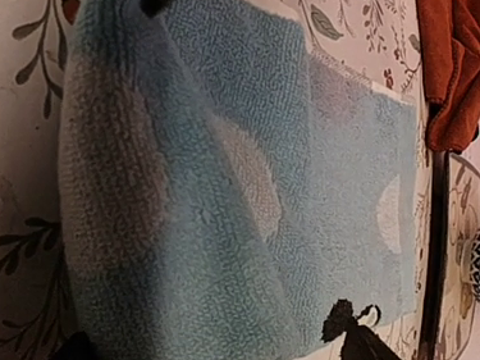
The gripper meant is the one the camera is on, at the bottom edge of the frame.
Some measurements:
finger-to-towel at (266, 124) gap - 8 centimetres
